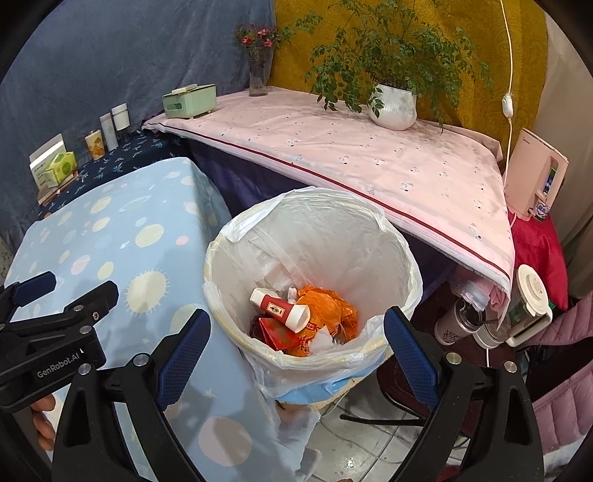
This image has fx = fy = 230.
Input: Calculate the distance from pixel (x=479, y=201) to pixel (x=211, y=375). Give it in cm.
Output: 51.3 cm
Input: Which of these two is further from the camera: pixel (x=479, y=201), pixel (x=253, y=413)?
Output: pixel (x=479, y=201)
Input: What's the depth to pixel (x=211, y=375), in cm?
Output: 17.5 cm
Input: Guess how far pixel (x=172, y=151) is from the lens. Give it in cm.
Output: 75.6 cm
